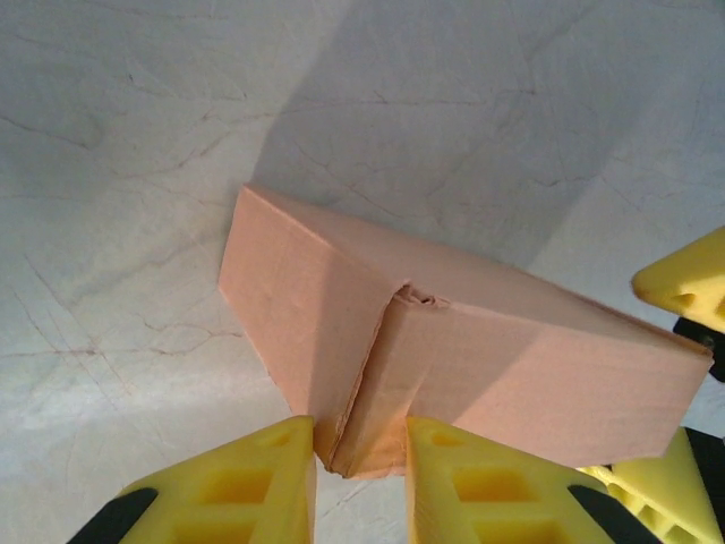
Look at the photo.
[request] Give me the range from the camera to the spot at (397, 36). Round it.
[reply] Roughly 19 centimeters.
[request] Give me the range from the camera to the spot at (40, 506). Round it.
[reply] Roughly 15 centimeters.
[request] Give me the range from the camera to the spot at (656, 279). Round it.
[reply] Roughly 15 centimeters.
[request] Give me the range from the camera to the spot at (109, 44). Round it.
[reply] Roughly 14 centimeters.
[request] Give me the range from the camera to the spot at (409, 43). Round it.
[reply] Roughly 19 centimeters.
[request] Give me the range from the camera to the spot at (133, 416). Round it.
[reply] Roughly 16 centimeters.
